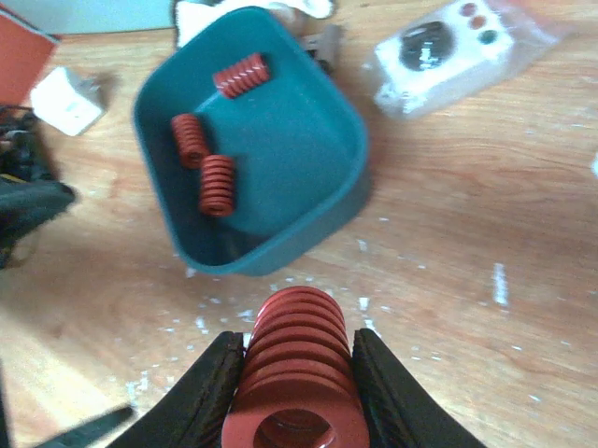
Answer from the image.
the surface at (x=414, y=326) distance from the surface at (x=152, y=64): 45.9 centimeters
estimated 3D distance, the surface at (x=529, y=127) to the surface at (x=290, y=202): 19.1 centimeters
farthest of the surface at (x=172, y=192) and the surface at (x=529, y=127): The surface at (x=172, y=192)
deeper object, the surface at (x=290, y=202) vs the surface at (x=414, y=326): The surface at (x=290, y=202)
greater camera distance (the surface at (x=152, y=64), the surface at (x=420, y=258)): The surface at (x=152, y=64)
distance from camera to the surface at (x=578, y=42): 26.9 centimeters
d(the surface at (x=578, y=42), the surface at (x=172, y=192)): 33.8 centimeters
